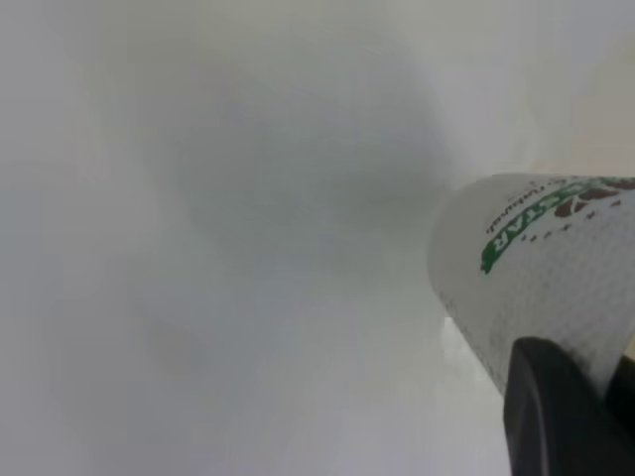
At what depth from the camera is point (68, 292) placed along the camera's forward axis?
0.31 meters

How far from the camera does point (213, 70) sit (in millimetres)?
308

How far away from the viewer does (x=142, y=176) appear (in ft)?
1.02

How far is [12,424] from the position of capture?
316 mm

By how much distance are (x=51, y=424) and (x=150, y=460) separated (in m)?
0.05

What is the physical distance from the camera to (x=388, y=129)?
0.31 m

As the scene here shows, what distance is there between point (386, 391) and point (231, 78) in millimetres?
181

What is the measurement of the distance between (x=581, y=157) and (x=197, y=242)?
0.665 ft

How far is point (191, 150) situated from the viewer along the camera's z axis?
311 mm

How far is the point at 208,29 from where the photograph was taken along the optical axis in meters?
0.30

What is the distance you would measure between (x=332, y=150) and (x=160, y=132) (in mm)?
88

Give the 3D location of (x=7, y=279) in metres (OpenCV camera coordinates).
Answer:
(-0.161, 0.017, 0.312)

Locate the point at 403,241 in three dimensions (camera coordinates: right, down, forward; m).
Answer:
(0.041, -0.002, 0.317)

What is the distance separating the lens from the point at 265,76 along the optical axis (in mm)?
309

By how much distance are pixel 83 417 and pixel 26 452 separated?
3.5 centimetres

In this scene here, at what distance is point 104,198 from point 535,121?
22.4cm

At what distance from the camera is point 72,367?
31.5 cm

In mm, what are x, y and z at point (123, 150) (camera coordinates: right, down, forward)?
(-102, -48, 310)
